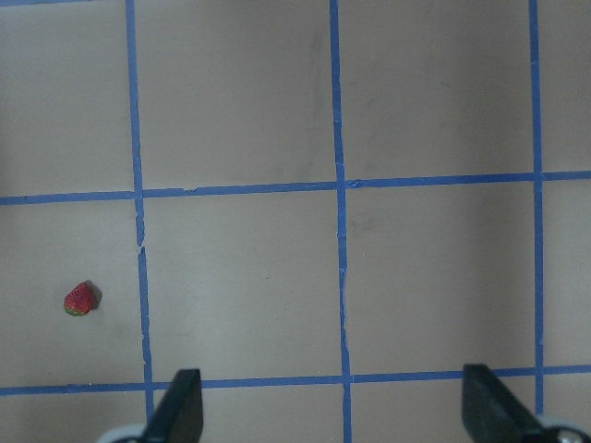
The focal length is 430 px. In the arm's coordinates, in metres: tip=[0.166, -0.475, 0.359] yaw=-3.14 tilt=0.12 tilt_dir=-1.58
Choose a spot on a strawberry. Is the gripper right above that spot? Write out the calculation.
Strawberry: at (80, 300)
Where the gripper would land: (310, 275)
Offset right in the image: about -0.269 m
Offset up in the image: about -0.022 m
Image right, in the arm's axes = (cos(yaw), sin(yaw)) = (cos(-3.14), sin(-3.14)) = (-1.000, -0.002)
Image up, in the arm's axes = (-sin(yaw), cos(yaw)) = (0.002, -1.000)
Move = offset right * image right + offset up * image up = -0.269 * (-1.000, -0.002) + (-0.022) * (0.002, -1.000) = (0.269, 0.023) m
Goal = tip + move = (0.166, -0.475) + (0.269, 0.023) = (0.435, -0.452) m
Distance to move = sqrt(0.269^2 + 0.023^2) = 0.270 m
Lined up (within 0.02 m)? 0.270 >= 0.02, so no
